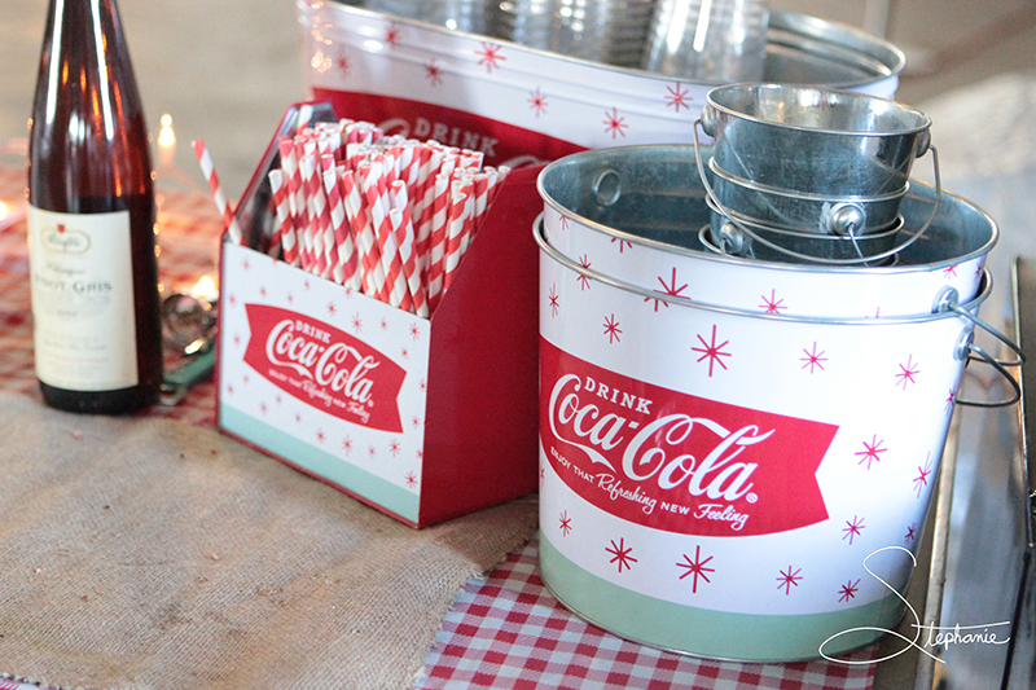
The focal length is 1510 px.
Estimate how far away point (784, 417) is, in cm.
73.2
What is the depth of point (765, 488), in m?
0.749
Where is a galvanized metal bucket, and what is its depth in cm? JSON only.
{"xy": [736, 465], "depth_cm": 74.6}
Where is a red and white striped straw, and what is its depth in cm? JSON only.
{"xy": [385, 236], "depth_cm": 87.0}
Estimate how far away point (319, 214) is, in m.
0.912
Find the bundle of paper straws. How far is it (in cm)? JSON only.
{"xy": [378, 210], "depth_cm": 86.9}
